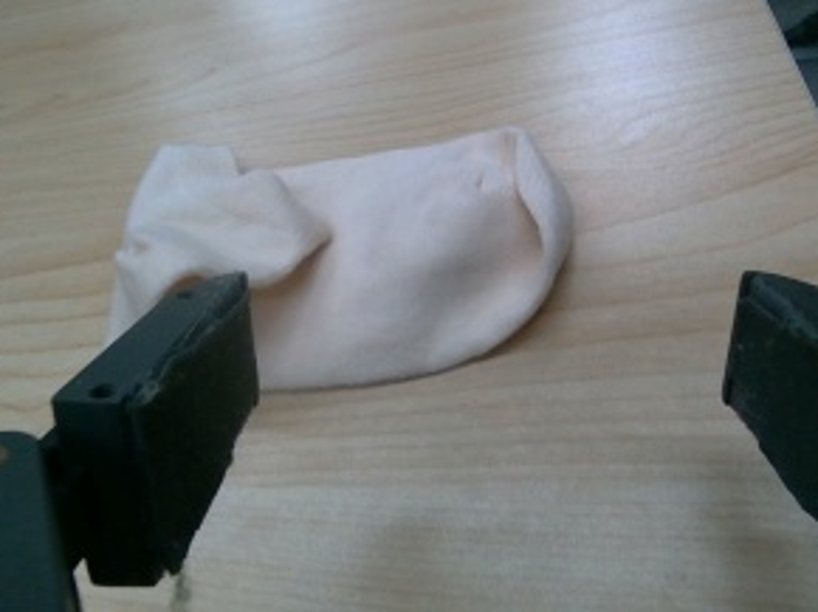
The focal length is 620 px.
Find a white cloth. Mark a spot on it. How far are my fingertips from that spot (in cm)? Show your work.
Where the fingertips would meet: pixel (490, 308), depth ≈ 11.2 cm
White cloth: pixel (399, 246), depth ≈ 16.3 cm
Forward = object depth - fingertip depth = 16.3 - 11.2 = 5.1 cm
Right of the fingertips ≈ -2.0 cm
Down from the fingertips ≈ -1.3 cm
Total distance = √(forward² + right² + down²) = √(5.1² + (-2.0)² + (-1.3)²) = 5.6 cm
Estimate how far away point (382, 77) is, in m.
0.23
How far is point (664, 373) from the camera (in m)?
0.13
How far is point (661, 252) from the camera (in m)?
0.15
